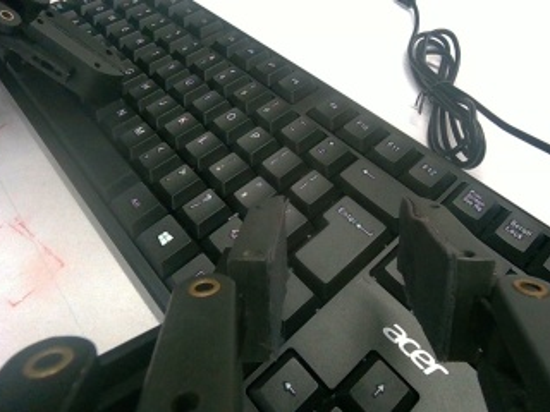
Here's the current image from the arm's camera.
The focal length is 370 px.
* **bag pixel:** Can't see any bag
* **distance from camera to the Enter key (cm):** 14
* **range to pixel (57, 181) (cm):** 20
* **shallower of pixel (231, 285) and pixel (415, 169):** pixel (231, 285)
